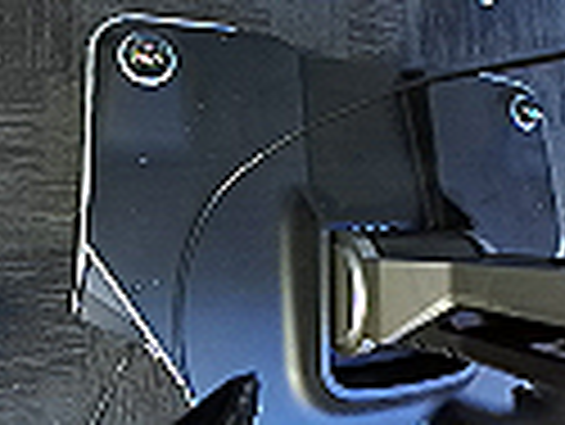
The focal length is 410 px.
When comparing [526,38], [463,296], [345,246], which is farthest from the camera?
[526,38]

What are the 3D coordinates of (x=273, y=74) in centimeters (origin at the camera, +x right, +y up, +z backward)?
(-1.0, 16.2, -48.2)

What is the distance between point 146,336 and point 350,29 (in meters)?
0.723

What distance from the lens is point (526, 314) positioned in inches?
8.98

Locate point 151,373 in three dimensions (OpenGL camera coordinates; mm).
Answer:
(-213, -263, -670)

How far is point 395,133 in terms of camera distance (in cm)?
56.8

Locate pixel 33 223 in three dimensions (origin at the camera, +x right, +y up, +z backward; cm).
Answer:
(-37.0, -1.7, -63.1)

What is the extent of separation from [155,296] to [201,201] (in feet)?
0.340

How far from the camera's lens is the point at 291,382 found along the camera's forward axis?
41.1cm

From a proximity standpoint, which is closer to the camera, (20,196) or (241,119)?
(241,119)

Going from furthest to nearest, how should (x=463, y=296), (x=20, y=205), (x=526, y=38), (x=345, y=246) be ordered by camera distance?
(x=526, y=38) → (x=20, y=205) → (x=345, y=246) → (x=463, y=296)

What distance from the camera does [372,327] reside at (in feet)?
1.161

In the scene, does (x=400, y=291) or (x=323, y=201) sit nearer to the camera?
(x=400, y=291)

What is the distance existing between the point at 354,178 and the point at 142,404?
501 millimetres

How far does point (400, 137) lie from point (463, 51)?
0.530m

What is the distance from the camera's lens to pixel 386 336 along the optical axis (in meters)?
0.339

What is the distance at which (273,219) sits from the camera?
17.50 inches

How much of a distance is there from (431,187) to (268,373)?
1.052ft

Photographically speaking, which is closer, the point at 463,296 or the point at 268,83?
the point at 463,296

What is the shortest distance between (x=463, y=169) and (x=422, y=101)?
4.37 inches

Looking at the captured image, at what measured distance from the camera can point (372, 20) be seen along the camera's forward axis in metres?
0.860

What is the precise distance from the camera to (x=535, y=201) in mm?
584

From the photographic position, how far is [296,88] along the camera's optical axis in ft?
1.603
